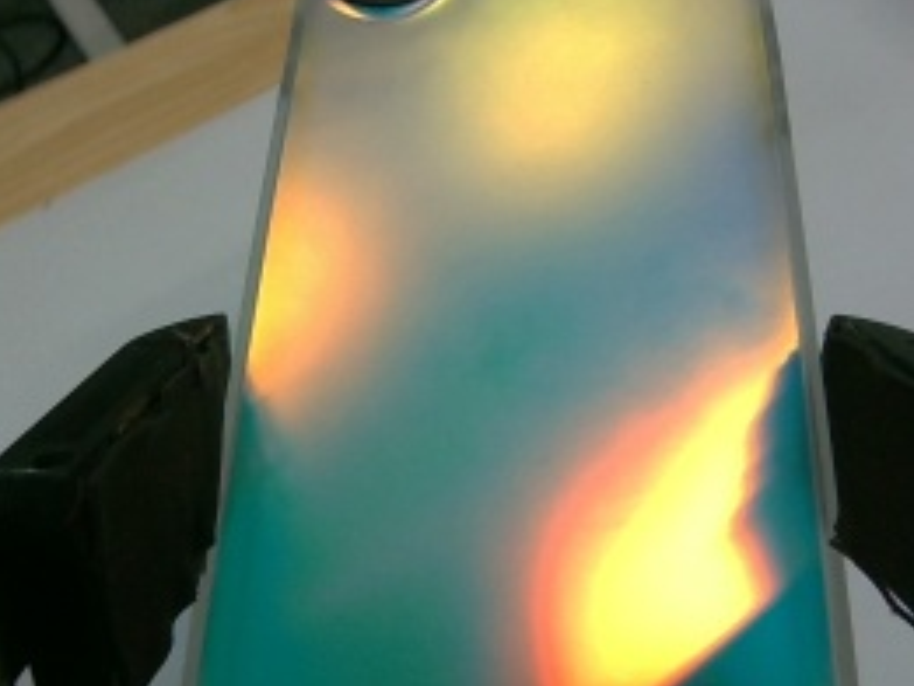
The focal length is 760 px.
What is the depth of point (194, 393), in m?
0.080
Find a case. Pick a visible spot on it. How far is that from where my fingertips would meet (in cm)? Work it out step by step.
Where the fingertips would meet: pixel (521, 381), depth ≈ 11.2 cm
Case: pixel (527, 572), depth ≈ 7.4 cm
Forward = object depth - fingertip depth = 7.4 - 11.2 = -3.8 cm
Right of the fingertips ≈ -0.3 cm
Down from the fingertips ≈ 1.6 cm
Distance = sqrt(forward^2 + right^2 + down^2) = sqrt((-3.8)^2 + (-0.3)^2 + 1.6^2) = 4.1 cm
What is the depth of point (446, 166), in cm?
8.9
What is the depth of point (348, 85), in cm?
9.3
